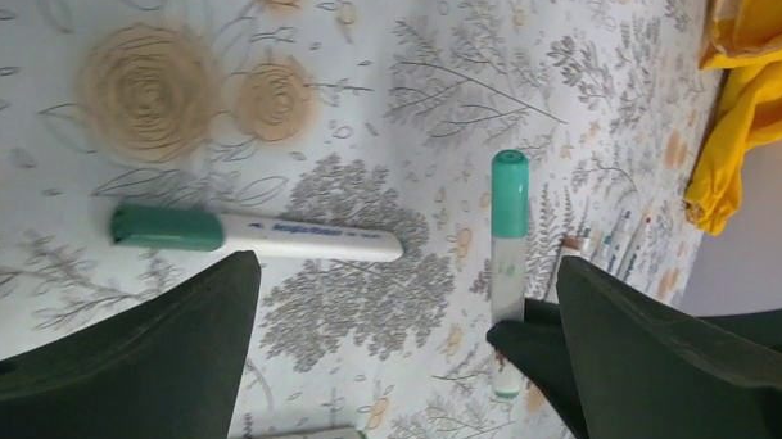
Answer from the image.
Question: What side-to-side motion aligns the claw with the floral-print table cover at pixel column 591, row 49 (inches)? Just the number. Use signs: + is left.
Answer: -4.4

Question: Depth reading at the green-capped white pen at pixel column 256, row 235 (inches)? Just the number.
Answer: 7.2

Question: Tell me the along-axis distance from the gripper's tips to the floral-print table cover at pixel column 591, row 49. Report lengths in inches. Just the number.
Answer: 8.6

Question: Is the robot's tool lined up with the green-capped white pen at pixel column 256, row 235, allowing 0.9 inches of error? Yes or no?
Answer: no

